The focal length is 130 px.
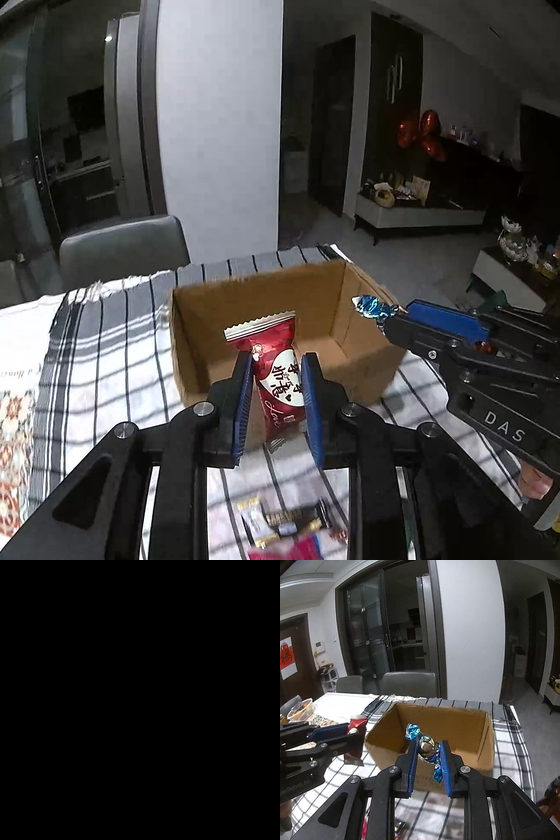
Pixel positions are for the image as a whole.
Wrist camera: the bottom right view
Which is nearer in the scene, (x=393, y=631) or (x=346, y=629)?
(x=346, y=629)

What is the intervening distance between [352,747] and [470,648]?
49.94 inches

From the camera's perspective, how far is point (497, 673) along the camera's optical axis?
3.741 ft

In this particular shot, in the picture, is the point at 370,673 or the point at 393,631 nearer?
the point at 370,673

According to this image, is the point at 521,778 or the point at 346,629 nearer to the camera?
the point at 521,778

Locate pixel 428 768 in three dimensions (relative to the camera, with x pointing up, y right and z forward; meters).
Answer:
(-0.107, 0.012, 0.187)

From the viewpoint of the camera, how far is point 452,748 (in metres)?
0.346

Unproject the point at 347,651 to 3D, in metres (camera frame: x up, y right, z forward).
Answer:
(0.779, -1.141, 1.777)

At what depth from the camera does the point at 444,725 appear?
1.041ft

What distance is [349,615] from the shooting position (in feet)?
4.839

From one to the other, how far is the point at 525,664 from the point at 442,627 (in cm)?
264.0

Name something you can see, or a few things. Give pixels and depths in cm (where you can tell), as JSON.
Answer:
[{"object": "blue foil-wrapped candy", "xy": [425, 743], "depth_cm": 11.7}, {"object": "red packet", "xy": [359, 726], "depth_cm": 13.8}, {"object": "clear bowl", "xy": [301, 708]}]

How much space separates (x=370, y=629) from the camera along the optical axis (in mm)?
1511

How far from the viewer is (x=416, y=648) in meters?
3.250

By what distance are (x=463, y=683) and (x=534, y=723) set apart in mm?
1161

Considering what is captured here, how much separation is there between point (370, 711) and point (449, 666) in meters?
0.958

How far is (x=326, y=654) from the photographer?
185.7 cm

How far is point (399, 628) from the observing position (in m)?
3.520
